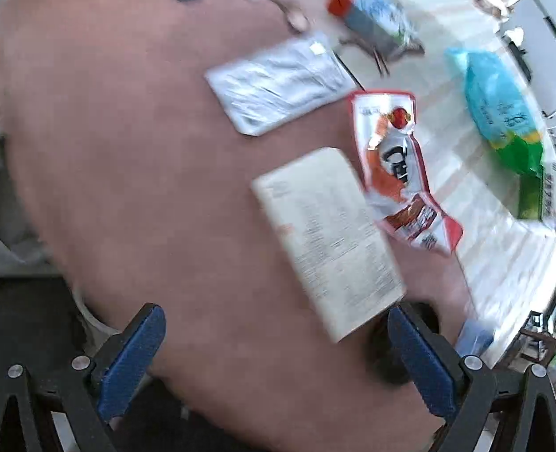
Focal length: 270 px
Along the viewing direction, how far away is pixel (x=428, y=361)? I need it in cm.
Depth: 7.0 cm.
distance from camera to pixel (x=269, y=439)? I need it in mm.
It's about 214 mm away.
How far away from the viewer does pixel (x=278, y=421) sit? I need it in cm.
It's 21.6 cm away.
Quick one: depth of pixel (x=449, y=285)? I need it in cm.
I'd say 25.0 cm.
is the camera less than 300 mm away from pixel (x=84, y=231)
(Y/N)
Y.
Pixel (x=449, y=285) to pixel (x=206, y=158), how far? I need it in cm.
Best guess: 27.3 cm.
